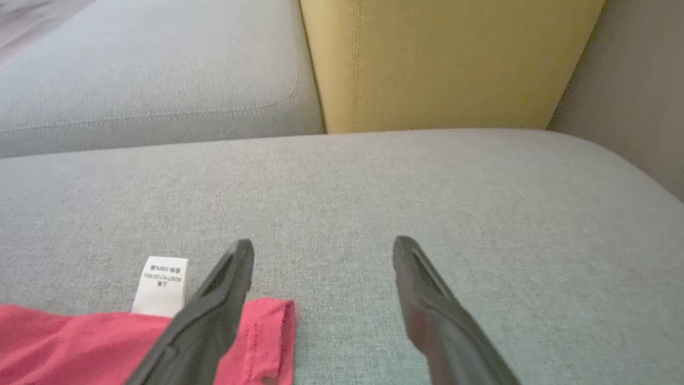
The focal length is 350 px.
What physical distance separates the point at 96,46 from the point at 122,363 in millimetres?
601

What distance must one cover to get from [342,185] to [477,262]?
0.115 m

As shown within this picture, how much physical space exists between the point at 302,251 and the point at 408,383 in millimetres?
98

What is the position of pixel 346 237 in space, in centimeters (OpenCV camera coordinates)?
(0.3, 3.0, 23.2)

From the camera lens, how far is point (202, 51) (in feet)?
1.806

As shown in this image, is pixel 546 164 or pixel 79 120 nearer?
pixel 546 164

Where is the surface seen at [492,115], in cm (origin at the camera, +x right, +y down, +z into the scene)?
(19.4, -9.9, 47.3)

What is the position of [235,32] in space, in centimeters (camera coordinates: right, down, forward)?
(-19.1, -28.6, 63.1)

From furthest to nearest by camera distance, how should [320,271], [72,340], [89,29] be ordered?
[89,29]
[320,271]
[72,340]

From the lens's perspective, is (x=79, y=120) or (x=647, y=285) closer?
(x=647, y=285)

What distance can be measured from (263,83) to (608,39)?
43.7 centimetres

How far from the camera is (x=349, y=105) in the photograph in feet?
1.530

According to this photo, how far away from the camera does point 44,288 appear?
19.0cm

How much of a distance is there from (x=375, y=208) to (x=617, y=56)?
1.248ft

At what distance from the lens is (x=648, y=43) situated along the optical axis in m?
0.392

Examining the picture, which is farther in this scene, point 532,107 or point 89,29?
point 89,29

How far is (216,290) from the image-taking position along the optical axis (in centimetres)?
8.4

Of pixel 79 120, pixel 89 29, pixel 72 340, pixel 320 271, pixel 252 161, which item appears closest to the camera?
pixel 72 340

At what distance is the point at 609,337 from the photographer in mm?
187

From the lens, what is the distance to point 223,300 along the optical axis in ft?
0.264

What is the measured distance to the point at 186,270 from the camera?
17.6 centimetres

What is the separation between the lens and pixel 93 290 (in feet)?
0.624

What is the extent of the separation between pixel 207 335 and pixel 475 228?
213 millimetres
